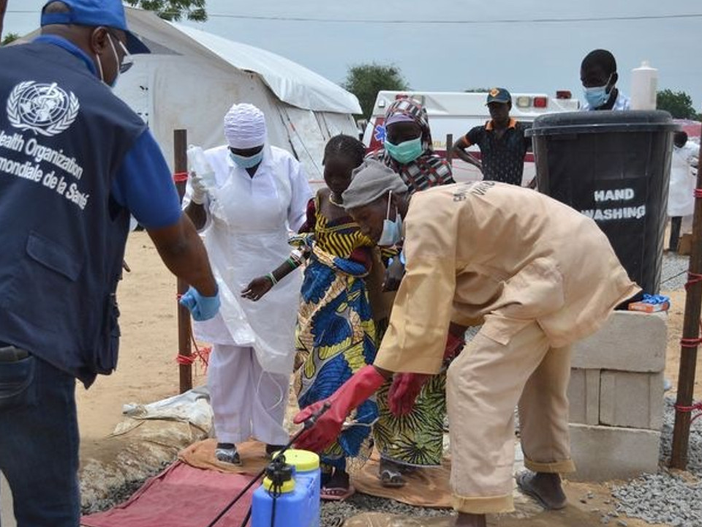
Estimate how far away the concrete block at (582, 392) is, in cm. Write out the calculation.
Edges: (584, 368), (583, 424)
Physical span: about 25.5 cm
Span in pixels = sqrt((584 - 583)^2 + (424 - 368)^2) = 56 px
Focal length: about 910 px
Distance from the camera = focal length * physical span / span in pixels = 910 * 25.5 / 56 = 414.4 cm
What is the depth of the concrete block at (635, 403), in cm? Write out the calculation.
Edges: (599, 398), (663, 398)
Physical span: about 29.2 cm
Span in pixels = 663 - 599 = 64 px
Distance from the camera = focal length * physical span / span in pixels = 910 * 29.2 / 64 = 415.2 cm
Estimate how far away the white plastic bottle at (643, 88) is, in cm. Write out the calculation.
Edges: (645, 60), (642, 110)
Physical span: about 23.8 cm
Span in pixels = sqrt((645 - 642)^2 + (110 - 60)^2) = 50 px
Distance from the camera = focal length * physical span / span in pixels = 910 * 23.8 / 50 = 433.2 cm
